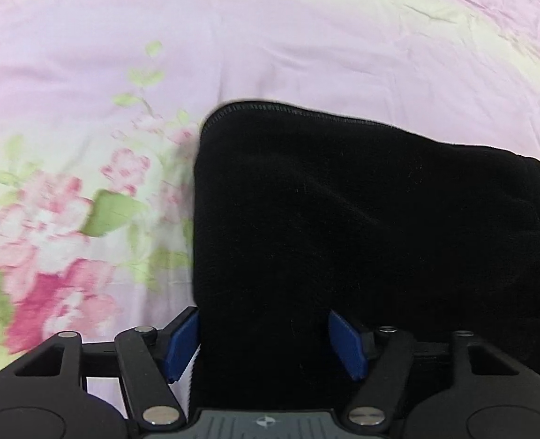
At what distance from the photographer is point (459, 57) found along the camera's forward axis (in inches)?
19.91

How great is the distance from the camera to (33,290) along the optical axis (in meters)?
0.20

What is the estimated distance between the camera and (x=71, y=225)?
0.23 metres

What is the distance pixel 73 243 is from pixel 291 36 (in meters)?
0.35

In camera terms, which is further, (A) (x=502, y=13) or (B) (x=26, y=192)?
(A) (x=502, y=13)

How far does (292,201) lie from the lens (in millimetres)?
204

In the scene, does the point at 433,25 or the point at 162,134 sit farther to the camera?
the point at 433,25

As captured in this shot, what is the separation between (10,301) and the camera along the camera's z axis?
193mm

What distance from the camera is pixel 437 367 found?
0.274 ft

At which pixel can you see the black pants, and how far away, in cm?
[357,223], 20.7 cm

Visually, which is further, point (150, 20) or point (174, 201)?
point (150, 20)

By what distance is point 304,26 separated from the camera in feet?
1.38

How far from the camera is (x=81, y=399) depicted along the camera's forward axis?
5.9 cm

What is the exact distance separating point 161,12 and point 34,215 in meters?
0.30

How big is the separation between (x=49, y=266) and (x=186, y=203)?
0.12 m

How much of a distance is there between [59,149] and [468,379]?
1.034 ft

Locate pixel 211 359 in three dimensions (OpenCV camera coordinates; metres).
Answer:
(-0.029, 0.069, 0.161)

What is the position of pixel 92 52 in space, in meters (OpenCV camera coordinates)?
(-0.196, -0.188, 0.316)
